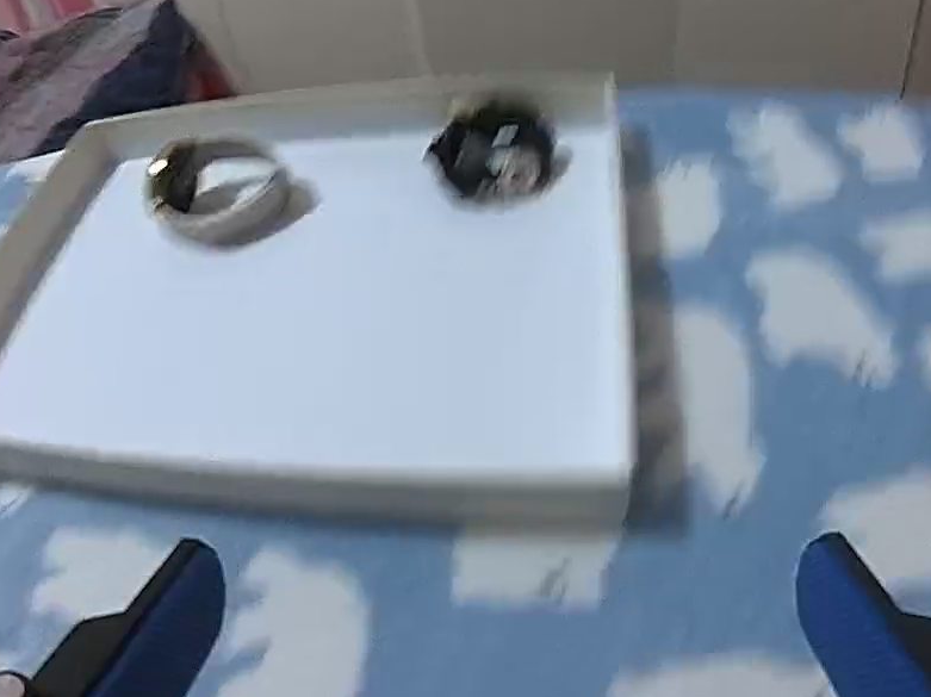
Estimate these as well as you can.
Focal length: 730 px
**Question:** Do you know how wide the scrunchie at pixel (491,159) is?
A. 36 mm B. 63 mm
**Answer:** B

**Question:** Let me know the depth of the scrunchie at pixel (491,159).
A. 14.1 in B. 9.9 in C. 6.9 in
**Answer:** A

